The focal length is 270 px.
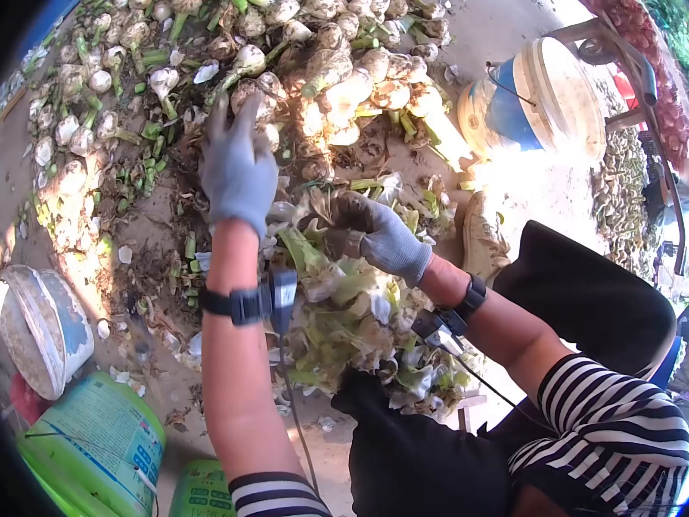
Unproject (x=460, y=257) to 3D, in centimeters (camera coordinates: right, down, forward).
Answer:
(24.3, -0.1, 51.8)

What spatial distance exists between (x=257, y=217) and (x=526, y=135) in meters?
0.442

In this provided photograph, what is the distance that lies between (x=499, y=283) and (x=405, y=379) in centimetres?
25.6

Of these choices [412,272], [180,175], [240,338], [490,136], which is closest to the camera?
[240,338]

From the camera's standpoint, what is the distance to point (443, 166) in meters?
0.488

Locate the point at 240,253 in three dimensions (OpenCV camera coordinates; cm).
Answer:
(-9.6, -0.4, 23.1)

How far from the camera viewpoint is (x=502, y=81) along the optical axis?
0.326 meters

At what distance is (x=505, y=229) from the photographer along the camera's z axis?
20.71 inches

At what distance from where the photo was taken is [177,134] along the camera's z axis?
347 millimetres

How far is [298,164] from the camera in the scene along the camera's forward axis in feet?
1.298

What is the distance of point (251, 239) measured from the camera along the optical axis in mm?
240

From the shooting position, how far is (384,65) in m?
0.330

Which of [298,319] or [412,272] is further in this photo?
[298,319]

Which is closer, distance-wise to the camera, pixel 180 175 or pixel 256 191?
pixel 256 191

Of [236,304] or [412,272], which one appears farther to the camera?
[412,272]

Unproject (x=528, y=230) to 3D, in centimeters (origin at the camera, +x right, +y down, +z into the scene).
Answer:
(32.6, -4.8, 38.5)

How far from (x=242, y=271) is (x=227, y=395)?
119 millimetres

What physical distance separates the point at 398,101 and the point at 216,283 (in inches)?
14.20

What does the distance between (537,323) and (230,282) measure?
1.108 ft

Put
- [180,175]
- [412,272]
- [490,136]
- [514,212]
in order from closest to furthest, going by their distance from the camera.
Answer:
[412,272] → [180,175] → [490,136] → [514,212]

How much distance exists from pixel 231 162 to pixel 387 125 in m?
0.336

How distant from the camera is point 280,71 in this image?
328 millimetres

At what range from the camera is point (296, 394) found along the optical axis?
0.478 meters
